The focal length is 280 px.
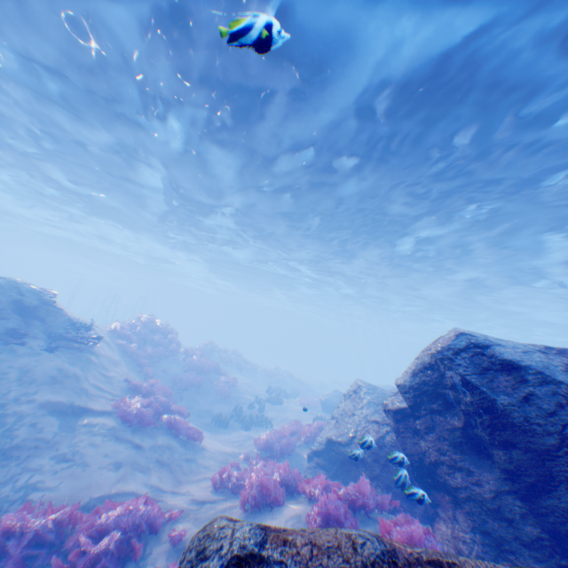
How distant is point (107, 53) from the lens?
32.0ft

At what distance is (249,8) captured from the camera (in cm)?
756

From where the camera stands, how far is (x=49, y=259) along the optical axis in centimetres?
6619

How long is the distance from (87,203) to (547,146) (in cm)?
3012

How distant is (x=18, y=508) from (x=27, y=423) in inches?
101

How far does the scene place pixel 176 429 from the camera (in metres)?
10.8

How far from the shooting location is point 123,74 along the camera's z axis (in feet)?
34.3

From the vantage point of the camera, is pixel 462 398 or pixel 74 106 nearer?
pixel 462 398

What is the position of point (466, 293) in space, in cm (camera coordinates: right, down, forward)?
(1811, 93, 2820)

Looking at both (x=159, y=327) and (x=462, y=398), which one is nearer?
(x=462, y=398)

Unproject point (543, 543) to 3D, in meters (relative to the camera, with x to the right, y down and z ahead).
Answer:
(3.77, 3.77, 4.12)

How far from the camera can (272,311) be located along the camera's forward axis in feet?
262

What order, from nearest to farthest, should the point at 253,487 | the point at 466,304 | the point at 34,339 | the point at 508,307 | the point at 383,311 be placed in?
the point at 253,487, the point at 34,339, the point at 508,307, the point at 466,304, the point at 383,311

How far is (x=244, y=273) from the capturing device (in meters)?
39.6

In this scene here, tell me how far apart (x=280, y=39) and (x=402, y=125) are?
9.43m

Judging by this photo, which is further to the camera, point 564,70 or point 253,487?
point 564,70

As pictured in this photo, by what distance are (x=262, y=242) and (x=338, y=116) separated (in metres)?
15.8

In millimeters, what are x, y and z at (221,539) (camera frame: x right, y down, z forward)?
(-517, 2109, 2348)

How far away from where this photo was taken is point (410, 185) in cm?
1351

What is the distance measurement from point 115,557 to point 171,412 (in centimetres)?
768

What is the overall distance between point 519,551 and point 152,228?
99.2 ft

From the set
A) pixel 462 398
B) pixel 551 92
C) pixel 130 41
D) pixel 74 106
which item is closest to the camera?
pixel 462 398

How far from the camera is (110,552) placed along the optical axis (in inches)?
211
